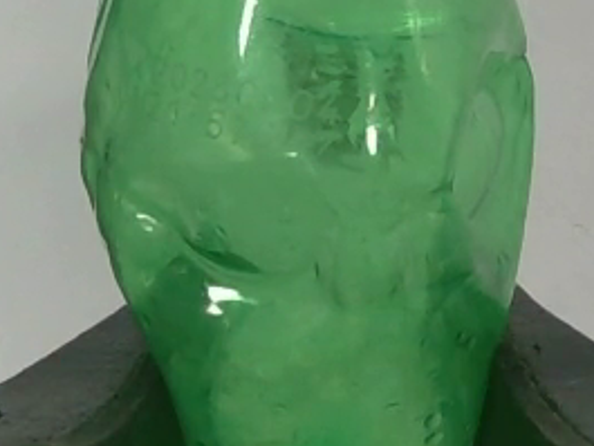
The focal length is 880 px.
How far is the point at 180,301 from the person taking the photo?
9.1 cm

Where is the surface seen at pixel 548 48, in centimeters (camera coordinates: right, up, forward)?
(12.4, 8.6, 42.2)

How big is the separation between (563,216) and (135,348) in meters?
0.33

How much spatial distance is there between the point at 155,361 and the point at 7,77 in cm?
29.3

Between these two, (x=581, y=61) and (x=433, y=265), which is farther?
(x=581, y=61)

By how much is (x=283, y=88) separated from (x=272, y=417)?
0.04 metres

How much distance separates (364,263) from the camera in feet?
0.28

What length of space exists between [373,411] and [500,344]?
16 mm

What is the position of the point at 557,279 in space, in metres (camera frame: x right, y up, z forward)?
(0.116, -0.025, 0.388)

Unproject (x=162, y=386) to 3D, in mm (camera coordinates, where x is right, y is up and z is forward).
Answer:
(-14, -17, 93)

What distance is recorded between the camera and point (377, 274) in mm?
88

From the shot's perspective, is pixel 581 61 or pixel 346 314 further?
pixel 581 61

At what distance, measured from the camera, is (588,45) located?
427mm

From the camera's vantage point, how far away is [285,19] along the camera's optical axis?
0.08 metres

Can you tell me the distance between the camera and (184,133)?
0.276 ft

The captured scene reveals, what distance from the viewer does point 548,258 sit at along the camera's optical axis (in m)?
0.39

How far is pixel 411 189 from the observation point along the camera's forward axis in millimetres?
86

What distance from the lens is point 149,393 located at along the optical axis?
8.8 centimetres

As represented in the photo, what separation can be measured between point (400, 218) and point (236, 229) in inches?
0.63
